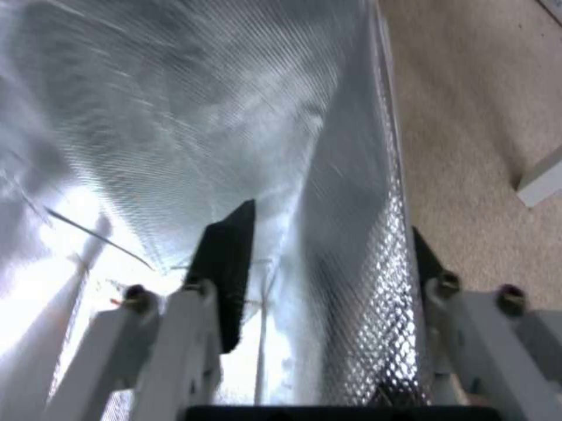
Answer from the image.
1. What's the spatial distance between the spot at (513, 89) and the spot at (519, 185)?
(1) 21.4 centimeters
(2) 34.5 centimeters
(3) 13.3 centimeters
1
2. From the camera's point of view, is the spot at (494, 161) more than 22 centimeters away?
(1) Yes
(2) No
1
3. How far away does the spot at (435, 109) sit from the point where this was shot?
(1) 24.7 centimeters
(2) 52.3 centimeters
(3) 111.0 centimeters
2
4. Determine whether the spot at (422, 172) or the spot at (513, 89) is closer to the camera.
(1) the spot at (422, 172)
(2) the spot at (513, 89)
1
5. Say the depth of the spot at (480, 182).
(1) 24.5 centimeters
(2) 47.4 centimeters
2
6. Given 70 centimeters, is the spot at (519, 185) nearer the camera than that?
(1) No
(2) Yes
2
7. How much distance separates the camera from the spot at (453, 48)?
(1) 128.0 centimeters
(2) 61.2 centimeters
2
